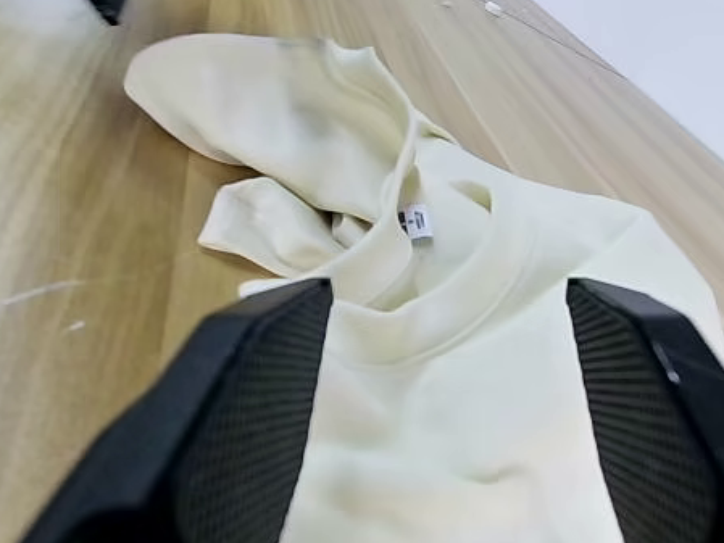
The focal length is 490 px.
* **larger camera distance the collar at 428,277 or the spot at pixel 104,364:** The collar at 428,277
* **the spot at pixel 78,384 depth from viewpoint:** 14.5 cm
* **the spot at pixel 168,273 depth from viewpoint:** 18.1 cm
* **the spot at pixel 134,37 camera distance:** 28.4 cm
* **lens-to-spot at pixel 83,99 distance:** 23.2 cm
